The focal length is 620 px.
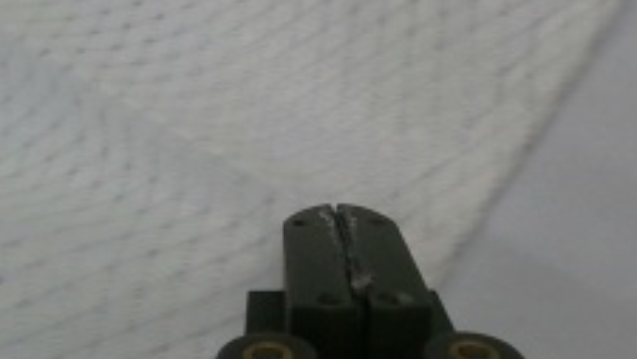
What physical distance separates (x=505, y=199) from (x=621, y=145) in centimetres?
2.4

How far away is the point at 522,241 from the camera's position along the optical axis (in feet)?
0.38

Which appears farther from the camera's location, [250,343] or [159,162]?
[159,162]

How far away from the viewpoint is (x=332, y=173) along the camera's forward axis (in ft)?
0.42

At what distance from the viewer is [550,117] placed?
0.13 meters

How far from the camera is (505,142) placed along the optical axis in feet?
0.42

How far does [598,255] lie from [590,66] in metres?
0.04

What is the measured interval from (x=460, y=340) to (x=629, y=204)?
5.9 cm

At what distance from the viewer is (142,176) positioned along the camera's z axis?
0.14 metres

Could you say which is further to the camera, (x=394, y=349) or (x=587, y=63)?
(x=587, y=63)

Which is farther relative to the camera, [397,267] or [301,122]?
[301,122]

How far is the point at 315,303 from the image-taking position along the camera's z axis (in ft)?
0.26

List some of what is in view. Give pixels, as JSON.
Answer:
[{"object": "mesh", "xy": [52, 114]}]

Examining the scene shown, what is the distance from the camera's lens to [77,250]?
0.12 m

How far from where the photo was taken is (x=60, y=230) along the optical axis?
131 mm

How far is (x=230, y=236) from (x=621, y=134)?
7.8 centimetres

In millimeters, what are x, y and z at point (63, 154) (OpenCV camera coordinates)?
(-62, -6, 148)

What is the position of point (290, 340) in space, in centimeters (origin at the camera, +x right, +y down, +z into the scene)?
(-0.4, 2.0, 7.4)
